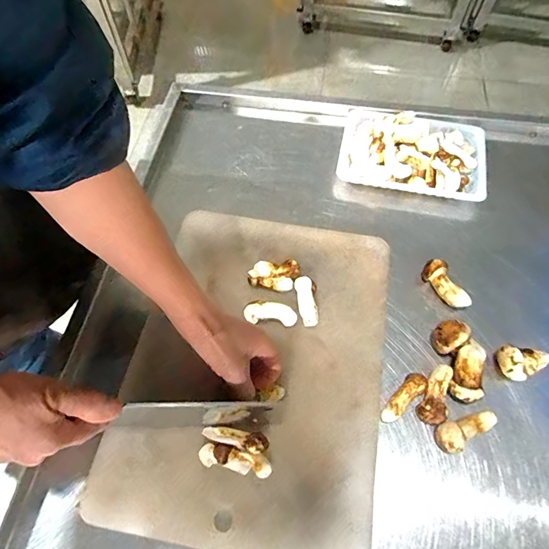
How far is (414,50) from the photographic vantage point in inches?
59.85

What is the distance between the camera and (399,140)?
1.803 feet

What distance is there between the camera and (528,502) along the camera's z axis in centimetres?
39.3

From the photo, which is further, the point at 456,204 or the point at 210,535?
the point at 456,204

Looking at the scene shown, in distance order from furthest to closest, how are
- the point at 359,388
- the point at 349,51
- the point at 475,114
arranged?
the point at 349,51 → the point at 475,114 → the point at 359,388

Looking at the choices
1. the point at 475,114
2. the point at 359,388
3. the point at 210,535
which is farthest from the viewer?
the point at 475,114

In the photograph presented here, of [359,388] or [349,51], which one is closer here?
[359,388]

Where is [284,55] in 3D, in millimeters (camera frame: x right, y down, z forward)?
(58, -1289, 2244)

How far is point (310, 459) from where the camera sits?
399mm

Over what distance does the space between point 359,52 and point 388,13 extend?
0.20 m

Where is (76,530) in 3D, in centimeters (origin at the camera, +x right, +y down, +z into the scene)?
(-19.3, 24.9, 37.2)

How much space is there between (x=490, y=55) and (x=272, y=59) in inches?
48.83

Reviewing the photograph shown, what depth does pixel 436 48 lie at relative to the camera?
1.50 metres

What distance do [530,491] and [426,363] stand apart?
0.518 feet

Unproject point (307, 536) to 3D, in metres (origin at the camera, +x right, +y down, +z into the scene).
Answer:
(0.032, 0.252, 0.367)

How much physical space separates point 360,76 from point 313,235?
50.34 inches

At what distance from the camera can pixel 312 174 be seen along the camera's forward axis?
0.59 meters

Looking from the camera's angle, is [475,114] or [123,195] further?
[475,114]

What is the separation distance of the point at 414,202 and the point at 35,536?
60.5 centimetres

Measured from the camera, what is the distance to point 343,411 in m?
0.42

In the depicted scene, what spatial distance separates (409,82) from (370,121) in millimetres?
1146

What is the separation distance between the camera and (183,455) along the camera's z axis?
1.315 ft

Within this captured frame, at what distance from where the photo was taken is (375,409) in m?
0.42
